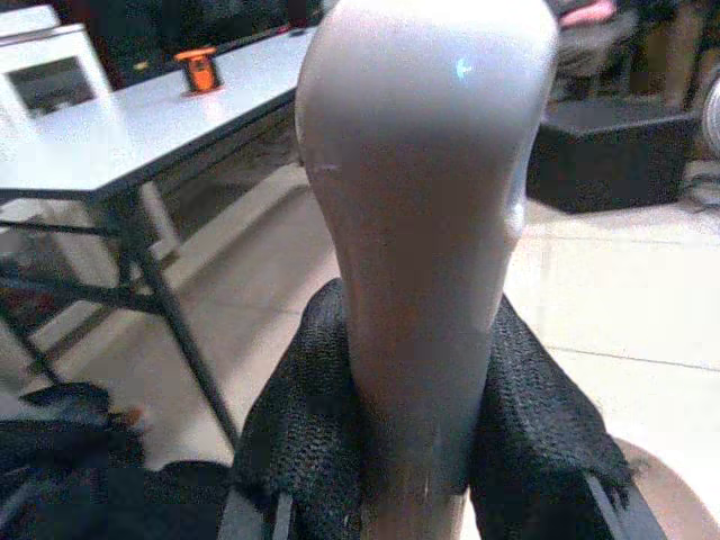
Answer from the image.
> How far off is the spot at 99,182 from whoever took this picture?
The camera sees the spot at 99,182 at a depth of 542 millimetres.
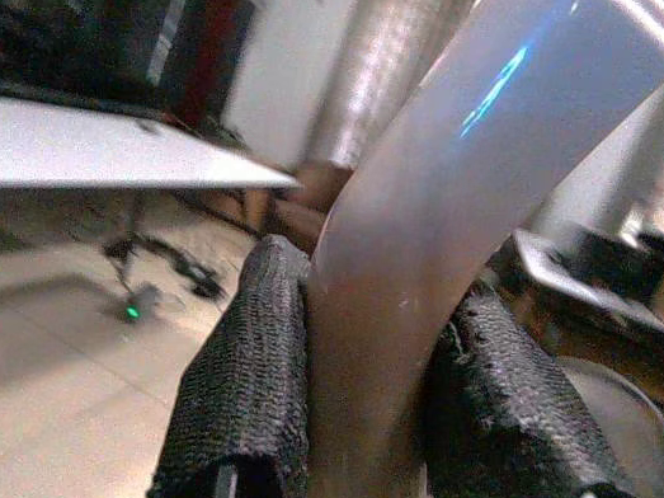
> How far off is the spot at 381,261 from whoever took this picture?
The camera sees the spot at 381,261 at a depth of 67 millimetres.
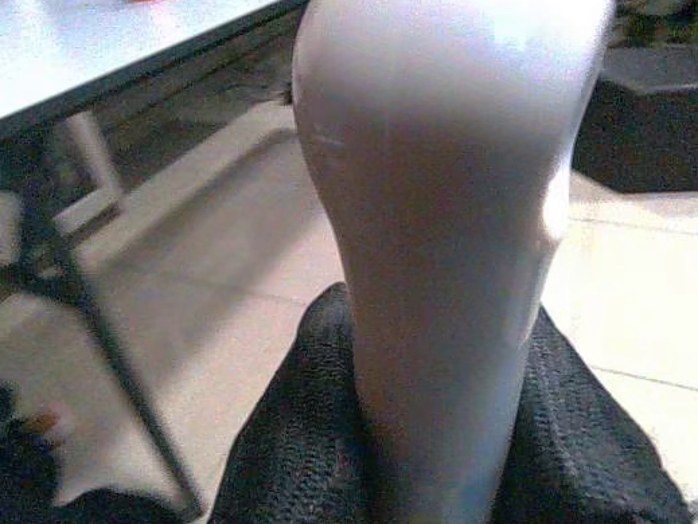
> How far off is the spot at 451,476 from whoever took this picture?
The camera sees the spot at 451,476 at a depth of 60 millimetres.
